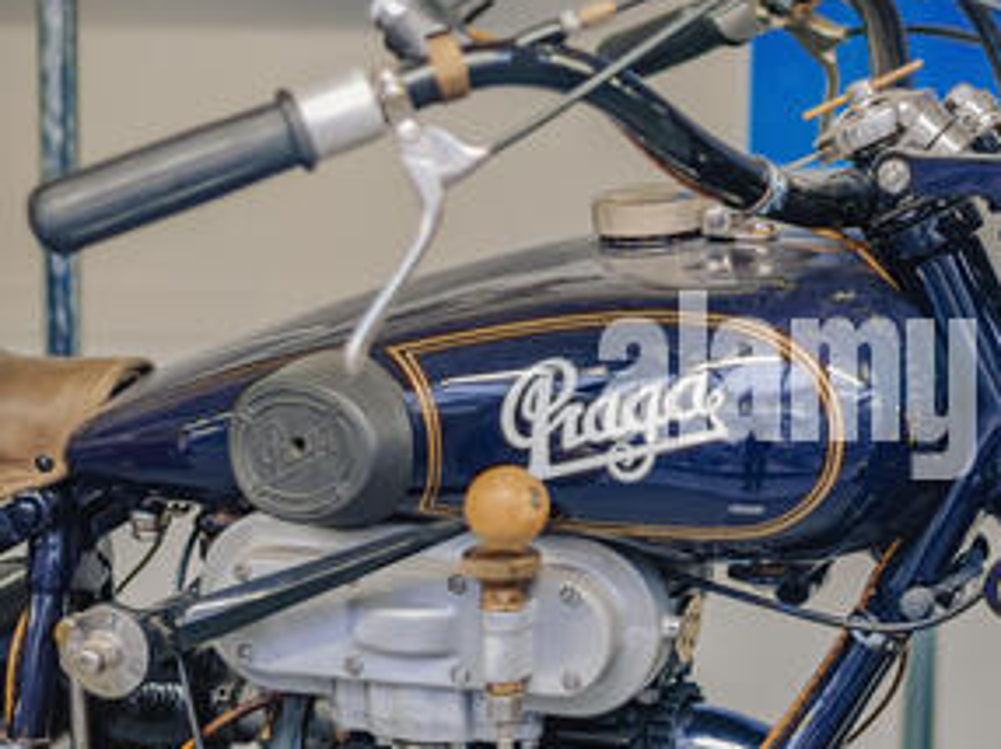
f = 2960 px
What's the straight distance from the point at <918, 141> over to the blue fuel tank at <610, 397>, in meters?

approx. 0.245 meters

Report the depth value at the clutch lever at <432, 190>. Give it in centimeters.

approx. 161.0 centimeters

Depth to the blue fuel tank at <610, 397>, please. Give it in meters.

approx. 1.811 meters

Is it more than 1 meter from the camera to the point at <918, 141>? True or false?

true

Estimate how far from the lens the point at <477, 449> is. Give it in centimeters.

approx. 182.9 centimeters

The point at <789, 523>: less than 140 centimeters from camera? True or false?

false

